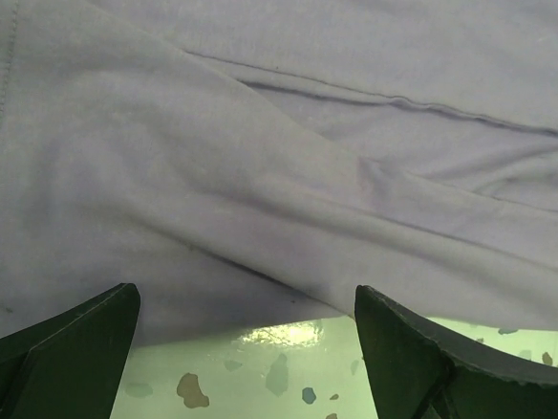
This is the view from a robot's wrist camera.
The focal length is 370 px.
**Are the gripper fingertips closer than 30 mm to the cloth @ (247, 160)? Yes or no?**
No

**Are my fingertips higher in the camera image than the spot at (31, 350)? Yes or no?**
Yes

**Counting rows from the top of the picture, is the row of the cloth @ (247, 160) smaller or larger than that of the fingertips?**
Smaller

